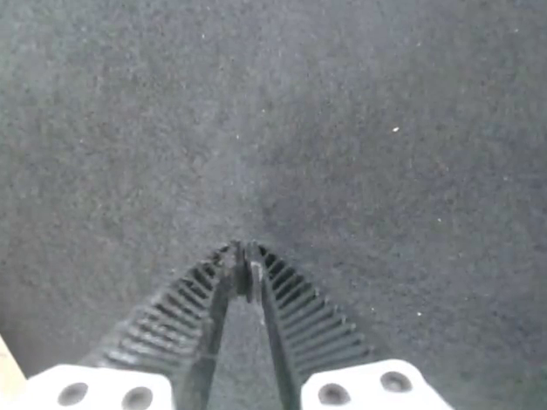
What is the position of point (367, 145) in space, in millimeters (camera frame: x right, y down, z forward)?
(30, -19, 125)

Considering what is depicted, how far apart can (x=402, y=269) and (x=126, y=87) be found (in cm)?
10.9

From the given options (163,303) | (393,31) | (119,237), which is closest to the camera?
(163,303)

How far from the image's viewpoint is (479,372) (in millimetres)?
136

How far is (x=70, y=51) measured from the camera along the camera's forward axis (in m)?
0.130

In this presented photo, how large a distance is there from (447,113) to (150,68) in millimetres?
94

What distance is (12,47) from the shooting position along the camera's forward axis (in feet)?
0.431

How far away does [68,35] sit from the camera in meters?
0.129

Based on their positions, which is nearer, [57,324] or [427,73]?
[427,73]

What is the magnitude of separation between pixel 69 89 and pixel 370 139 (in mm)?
100

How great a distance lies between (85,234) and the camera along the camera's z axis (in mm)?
141

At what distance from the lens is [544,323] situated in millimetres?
130

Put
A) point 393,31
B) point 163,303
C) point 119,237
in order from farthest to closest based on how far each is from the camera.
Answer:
1. point 119,237
2. point 393,31
3. point 163,303

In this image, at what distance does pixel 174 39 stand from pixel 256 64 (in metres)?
0.027

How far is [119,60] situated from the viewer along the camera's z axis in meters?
0.128

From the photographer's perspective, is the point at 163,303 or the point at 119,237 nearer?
the point at 163,303

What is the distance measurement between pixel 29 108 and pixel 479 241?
0.155m

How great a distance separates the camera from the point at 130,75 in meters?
0.129

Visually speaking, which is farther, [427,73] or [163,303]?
[427,73]

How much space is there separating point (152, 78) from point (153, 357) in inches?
3.42

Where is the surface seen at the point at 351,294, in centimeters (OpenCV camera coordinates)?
(2.6, 3.0, 13.5)

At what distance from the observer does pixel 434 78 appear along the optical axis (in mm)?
120

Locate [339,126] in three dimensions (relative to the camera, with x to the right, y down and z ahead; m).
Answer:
(0.021, -0.025, 0.125)
